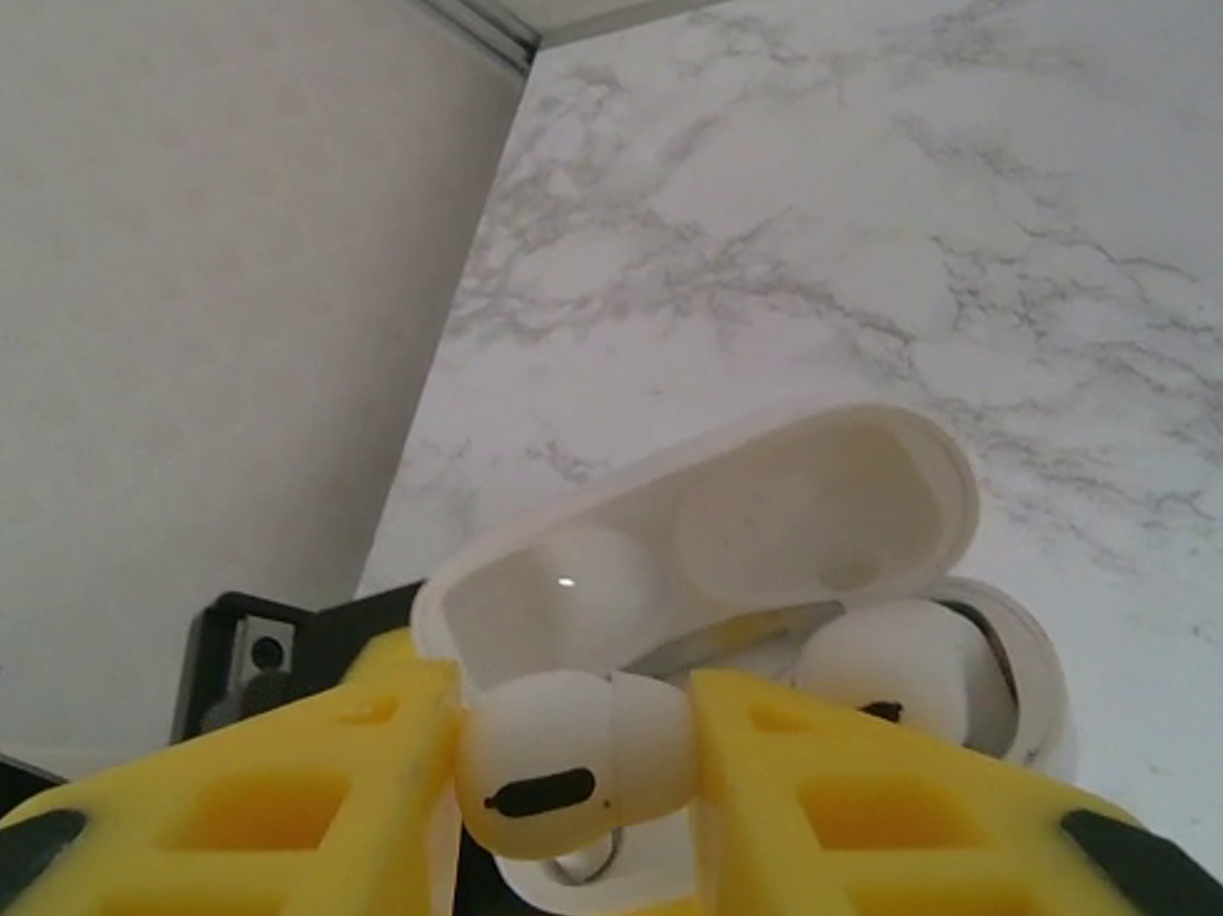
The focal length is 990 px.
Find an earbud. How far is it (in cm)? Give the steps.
Pixel: (907, 662)
Endpoints: (819, 631), (1011, 694)
Size in the image = √((1011 − 819)² + (694 − 631)²) = 202 px
True size ≈ 1.8 cm
Depth = focal length × true size / size in the image = 990 × 1.8 / 202 = 8.8 cm
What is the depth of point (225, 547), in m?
0.723
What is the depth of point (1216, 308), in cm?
38.4
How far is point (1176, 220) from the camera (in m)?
0.407
